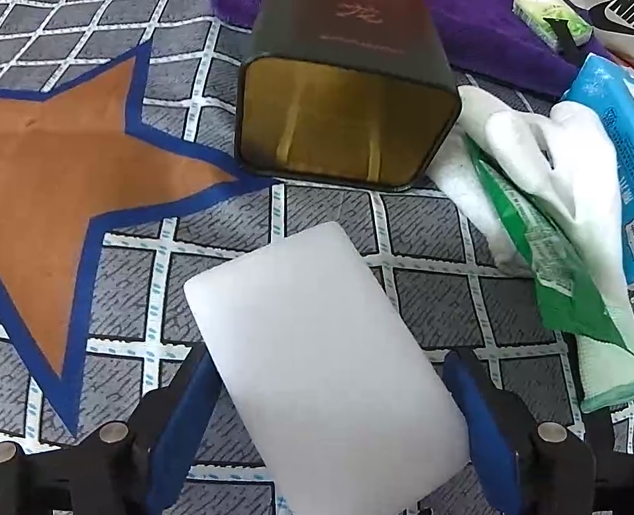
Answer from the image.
- the spot at pixel x=137, y=132 camera distance: 16.6 centimetres
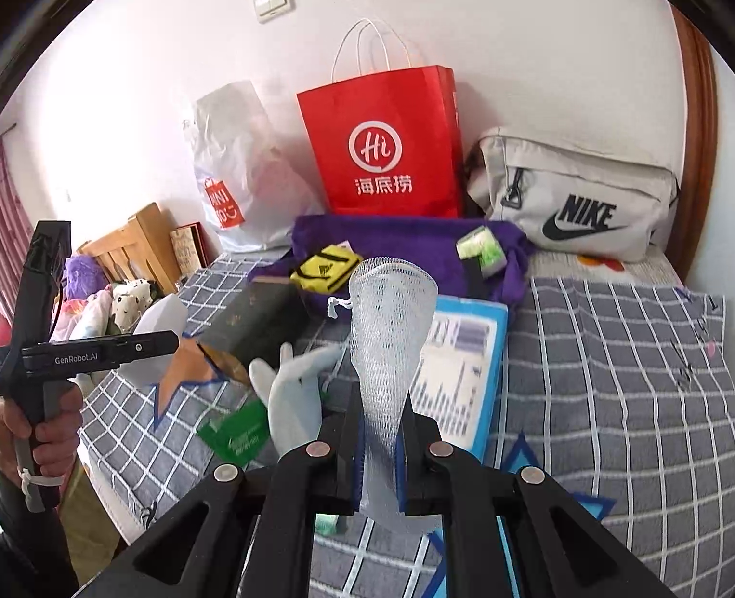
- the spot at pixel x=584, y=150 camera distance: 29.9 centimetres
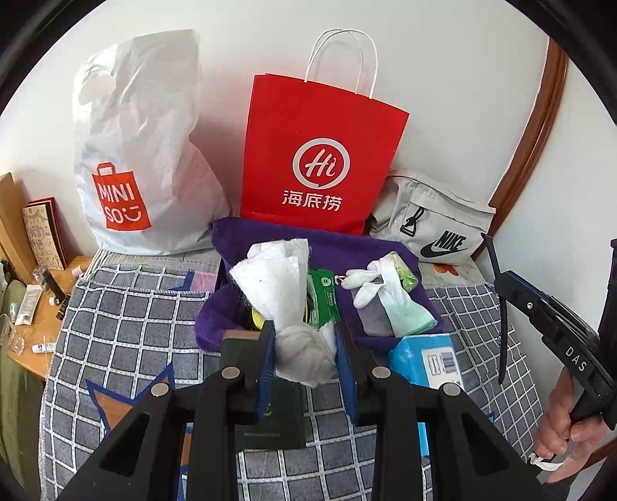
- the spot at pixel x=279, y=190 camera distance: 35.2 centimetres
